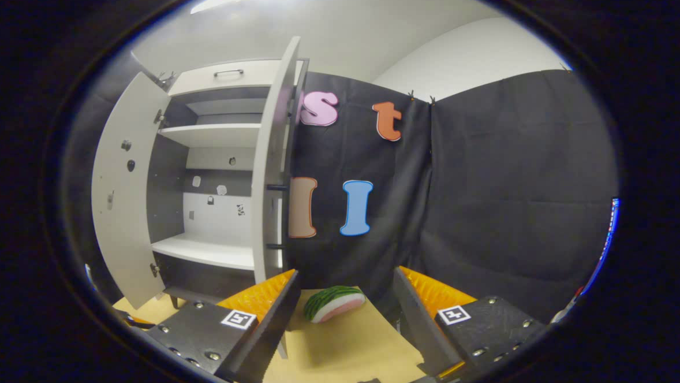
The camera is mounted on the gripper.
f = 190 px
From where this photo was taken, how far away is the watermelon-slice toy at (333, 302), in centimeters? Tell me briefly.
The distance between the lens and the watermelon-slice toy at (333, 302) is 64.9 cm.
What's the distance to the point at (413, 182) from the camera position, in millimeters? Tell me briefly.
The point at (413, 182) lies at roughly 1026 mm from the camera.
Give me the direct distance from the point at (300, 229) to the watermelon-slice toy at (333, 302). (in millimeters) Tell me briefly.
Between the point at (300, 229) and the watermelon-slice toy at (333, 302), the distance is 423 mm.
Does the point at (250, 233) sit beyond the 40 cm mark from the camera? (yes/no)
Yes
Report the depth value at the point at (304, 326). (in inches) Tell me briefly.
From where the picture was taken, the point at (304, 326) is about 21.8 in away.
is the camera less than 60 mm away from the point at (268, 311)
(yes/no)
No
